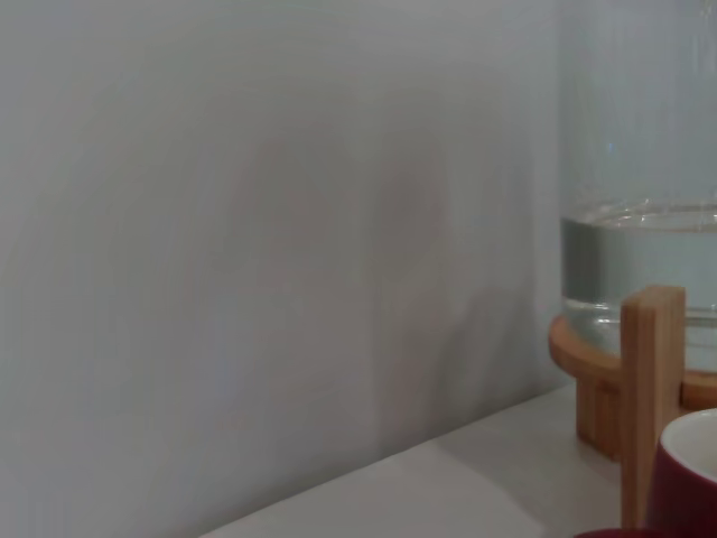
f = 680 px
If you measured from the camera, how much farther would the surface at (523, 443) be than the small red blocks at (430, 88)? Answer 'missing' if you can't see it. missing
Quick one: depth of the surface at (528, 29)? around 0.505 metres
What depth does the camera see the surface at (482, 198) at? around 0.505 metres
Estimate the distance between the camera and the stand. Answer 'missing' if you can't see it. around 0.274 metres
